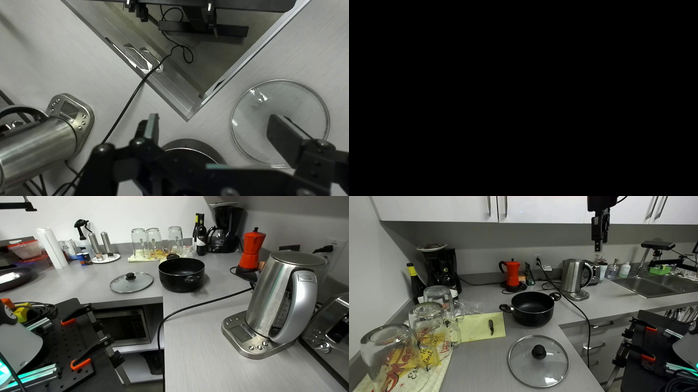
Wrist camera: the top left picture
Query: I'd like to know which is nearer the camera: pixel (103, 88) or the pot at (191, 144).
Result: The pot at (191, 144), I think.
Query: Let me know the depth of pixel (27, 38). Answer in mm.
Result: Close to 731 mm.
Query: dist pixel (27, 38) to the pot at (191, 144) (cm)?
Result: Close to 70.1 cm.
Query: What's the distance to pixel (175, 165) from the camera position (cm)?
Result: It's about 9.0 cm away.
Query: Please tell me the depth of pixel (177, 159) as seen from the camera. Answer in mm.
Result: 94 mm or so.
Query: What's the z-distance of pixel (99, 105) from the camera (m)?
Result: 0.711 m or so.
